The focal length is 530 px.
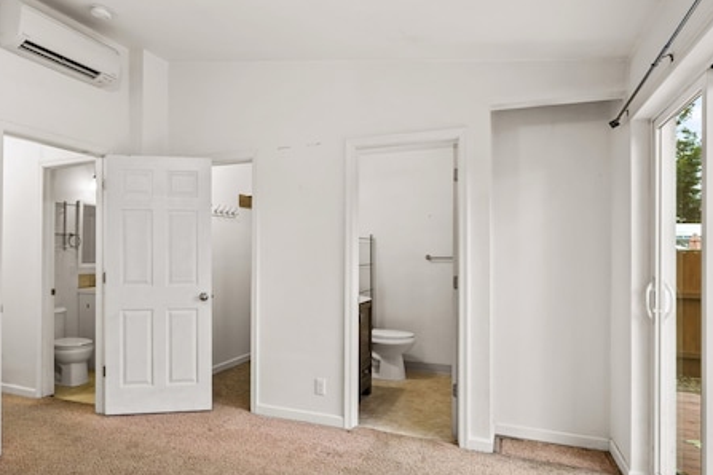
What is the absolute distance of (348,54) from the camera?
348cm

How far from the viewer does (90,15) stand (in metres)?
3.14

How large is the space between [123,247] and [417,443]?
2387mm

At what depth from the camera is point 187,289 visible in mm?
3756

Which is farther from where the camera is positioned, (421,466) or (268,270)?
(268,270)

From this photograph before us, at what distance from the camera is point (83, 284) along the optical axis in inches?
189

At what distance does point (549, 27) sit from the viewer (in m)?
2.87

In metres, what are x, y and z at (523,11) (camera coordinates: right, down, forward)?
(0.82, -1.12, 2.74)

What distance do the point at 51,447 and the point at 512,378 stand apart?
2.89 metres

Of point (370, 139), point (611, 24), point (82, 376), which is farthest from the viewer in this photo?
point (82, 376)

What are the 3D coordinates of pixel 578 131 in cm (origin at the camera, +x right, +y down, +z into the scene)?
(134, -65, 343)

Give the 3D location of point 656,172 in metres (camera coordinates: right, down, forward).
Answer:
(1.48, -0.32, 2.83)

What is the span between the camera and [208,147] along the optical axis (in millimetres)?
3924

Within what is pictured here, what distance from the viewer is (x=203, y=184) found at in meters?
3.82

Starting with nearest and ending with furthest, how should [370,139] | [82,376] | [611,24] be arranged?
[611,24] < [370,139] < [82,376]

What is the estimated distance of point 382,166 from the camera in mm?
5557

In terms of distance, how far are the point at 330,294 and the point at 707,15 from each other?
2.43 meters

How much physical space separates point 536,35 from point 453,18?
474 millimetres

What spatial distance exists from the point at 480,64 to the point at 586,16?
730mm

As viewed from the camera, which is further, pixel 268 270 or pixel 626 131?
pixel 268 270

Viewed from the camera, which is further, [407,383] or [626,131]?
[407,383]

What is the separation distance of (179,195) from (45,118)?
1.01 m

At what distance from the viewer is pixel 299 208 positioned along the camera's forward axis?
369 cm
